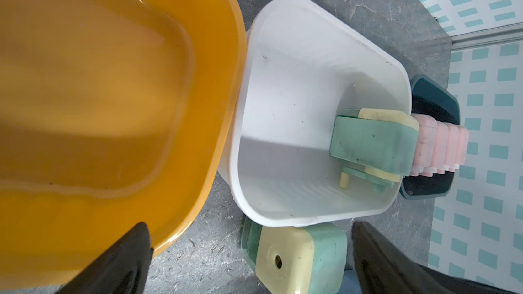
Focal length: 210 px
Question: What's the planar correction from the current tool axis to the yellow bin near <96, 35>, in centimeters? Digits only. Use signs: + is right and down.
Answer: [-10.2, -7.0]

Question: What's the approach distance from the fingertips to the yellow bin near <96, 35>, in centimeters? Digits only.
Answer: 8.7

